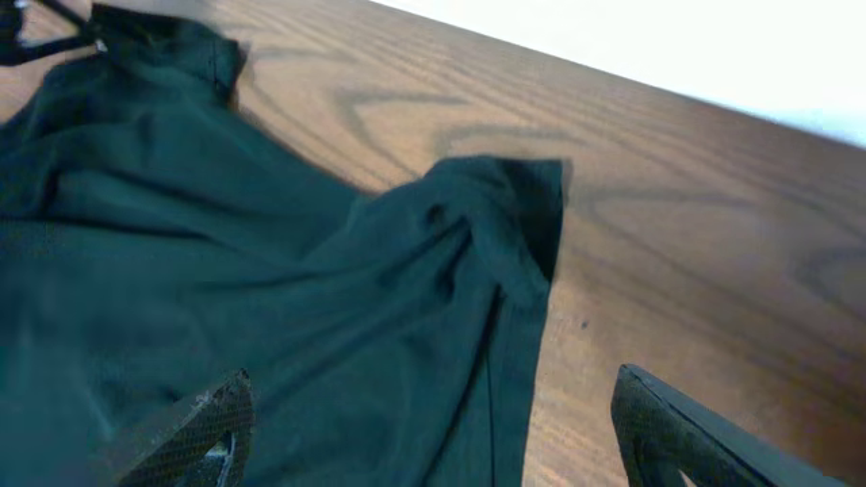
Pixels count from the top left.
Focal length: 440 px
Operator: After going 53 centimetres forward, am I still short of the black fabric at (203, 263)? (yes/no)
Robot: No
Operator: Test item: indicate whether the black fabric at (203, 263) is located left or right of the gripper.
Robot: Left
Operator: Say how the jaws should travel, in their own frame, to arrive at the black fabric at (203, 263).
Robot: 16.8 centimetres left, 7.7 centimetres down, 21.4 centimetres forward
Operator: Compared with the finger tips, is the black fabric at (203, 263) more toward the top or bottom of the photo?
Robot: Top
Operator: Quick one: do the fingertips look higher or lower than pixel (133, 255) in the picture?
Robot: Lower
